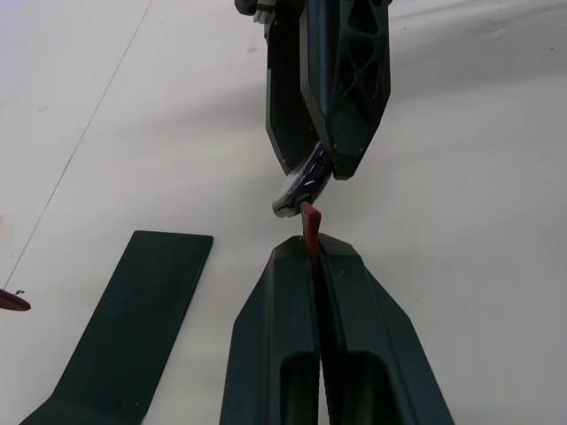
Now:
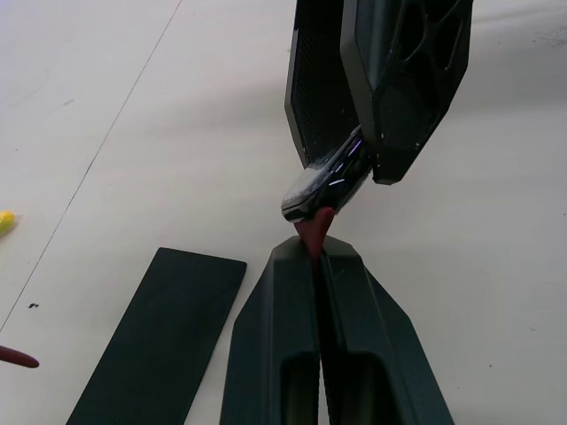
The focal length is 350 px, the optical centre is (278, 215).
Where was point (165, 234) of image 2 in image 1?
[139, 219]
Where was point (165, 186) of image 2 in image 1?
[138, 176]
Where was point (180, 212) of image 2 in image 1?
[153, 199]
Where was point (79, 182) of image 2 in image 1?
[58, 179]
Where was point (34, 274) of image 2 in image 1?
[18, 266]
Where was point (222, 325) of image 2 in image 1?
[193, 291]
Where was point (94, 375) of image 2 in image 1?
[78, 347]
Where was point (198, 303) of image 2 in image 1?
[171, 275]
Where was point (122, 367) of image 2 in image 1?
[103, 338]
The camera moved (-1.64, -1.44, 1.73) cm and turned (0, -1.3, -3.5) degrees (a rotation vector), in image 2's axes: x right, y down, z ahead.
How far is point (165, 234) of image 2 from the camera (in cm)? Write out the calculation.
In image 1: (139, 219)
Lens distortion: small
Corrected for the turn = (139, 219) rotated by (0, 1.3, 3.5) degrees = (148, 211)
Shift in y = 211 - 234 = -23 px
Pixels from centre = 211 - 215 = -4 px
Depth = (focal length * move down - pixels from centre * move ahead) / shift = (350 * (-1.44) - (-4) * 1.73) / (-23) = (-504 - (-6.92)) / (-23) = -497.08 / (-23) = 21.6 cm
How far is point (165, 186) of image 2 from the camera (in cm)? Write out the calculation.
In image 1: (138, 176)
Lens distortion: small
Corrected for the turn = (138, 176) rotated by (0, 1.3, 3.5) degrees = (150, 168)
Shift in y = 168 - 186 = -18 px
Pixels from centre = 168 - 215 = -47 px
Depth = (focal length * move down - pixels from centre * move ahead) / shift = (350 * (-1.44) - (-47) * 1.73) / (-18) = (-504 - (-81.31)) / (-18) = -422.69 / (-18) = 23.5 cm
